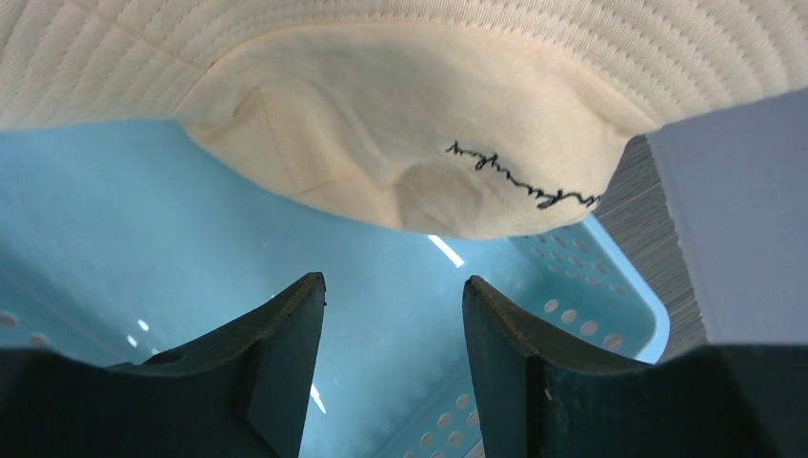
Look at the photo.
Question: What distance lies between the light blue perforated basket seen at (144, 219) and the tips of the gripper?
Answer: Around 5.3 inches

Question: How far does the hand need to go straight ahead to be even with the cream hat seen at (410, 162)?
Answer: Around 2.4 inches

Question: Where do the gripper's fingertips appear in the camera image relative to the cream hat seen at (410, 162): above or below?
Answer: Below

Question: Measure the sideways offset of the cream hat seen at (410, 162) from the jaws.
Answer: 0.3 inches to the right

